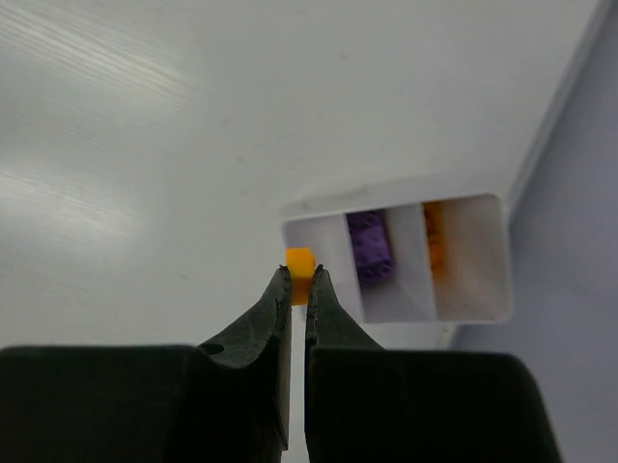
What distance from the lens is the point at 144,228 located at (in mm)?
349

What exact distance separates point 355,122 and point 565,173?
21.6 cm

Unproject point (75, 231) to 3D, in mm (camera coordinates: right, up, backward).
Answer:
(-219, -2, -342)

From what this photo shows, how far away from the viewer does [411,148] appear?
0.37 meters

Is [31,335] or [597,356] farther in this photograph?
[31,335]

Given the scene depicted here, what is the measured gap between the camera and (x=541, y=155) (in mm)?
395

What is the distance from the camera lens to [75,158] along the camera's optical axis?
12.94 inches

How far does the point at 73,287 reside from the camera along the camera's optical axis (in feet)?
1.16

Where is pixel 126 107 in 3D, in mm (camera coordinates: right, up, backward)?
(-164, 105, -325)

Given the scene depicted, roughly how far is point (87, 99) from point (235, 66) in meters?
0.13

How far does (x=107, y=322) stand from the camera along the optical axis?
36.4 centimetres

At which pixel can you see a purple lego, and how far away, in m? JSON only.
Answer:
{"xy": [370, 245], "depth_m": 0.333}

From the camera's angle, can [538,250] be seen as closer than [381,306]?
No

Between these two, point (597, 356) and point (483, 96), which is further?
point (483, 96)

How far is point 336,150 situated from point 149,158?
0.17m

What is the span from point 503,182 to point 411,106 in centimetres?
12.6

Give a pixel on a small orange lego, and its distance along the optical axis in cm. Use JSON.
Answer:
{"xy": [300, 262], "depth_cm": 14.2}

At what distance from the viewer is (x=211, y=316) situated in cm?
37.7

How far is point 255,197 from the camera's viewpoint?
0.36 meters

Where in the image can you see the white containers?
(396, 207)
